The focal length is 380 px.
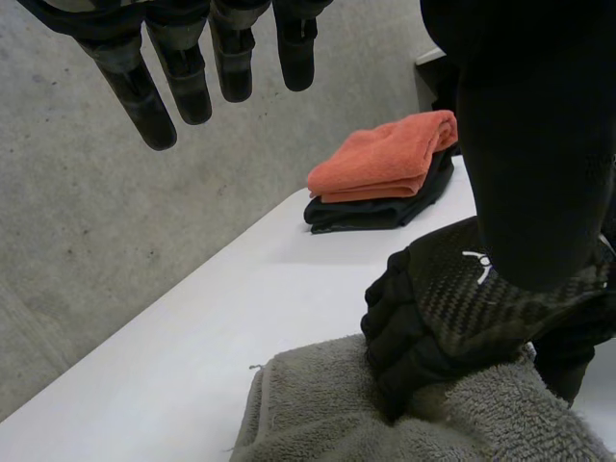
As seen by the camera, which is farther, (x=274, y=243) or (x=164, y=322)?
(x=274, y=243)

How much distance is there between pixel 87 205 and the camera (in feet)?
2.02

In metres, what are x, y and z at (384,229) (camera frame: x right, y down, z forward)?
(0.114, -0.007, 0.570)

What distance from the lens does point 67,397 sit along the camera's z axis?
49.9cm

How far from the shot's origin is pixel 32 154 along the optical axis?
562 millimetres

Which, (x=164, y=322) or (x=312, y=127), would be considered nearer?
(x=164, y=322)

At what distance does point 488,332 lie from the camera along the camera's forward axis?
0.18 m

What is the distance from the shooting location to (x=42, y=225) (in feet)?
1.86

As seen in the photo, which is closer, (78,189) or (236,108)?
(78,189)

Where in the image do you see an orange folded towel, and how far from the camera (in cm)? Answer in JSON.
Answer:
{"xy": [386, 159], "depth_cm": 54.6}

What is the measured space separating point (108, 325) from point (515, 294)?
638 millimetres

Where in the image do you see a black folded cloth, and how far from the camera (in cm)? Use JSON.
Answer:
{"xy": [375, 212], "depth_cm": 56.7}

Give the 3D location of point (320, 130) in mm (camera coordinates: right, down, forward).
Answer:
(32, -303, 1100)

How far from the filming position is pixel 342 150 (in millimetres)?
676

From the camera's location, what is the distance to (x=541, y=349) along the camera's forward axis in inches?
8.08

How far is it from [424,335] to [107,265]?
23.31 inches

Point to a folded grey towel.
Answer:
[326,413]

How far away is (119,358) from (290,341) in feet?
0.95

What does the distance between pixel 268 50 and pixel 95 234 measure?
24.69 inches

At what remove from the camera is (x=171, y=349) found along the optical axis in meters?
0.50
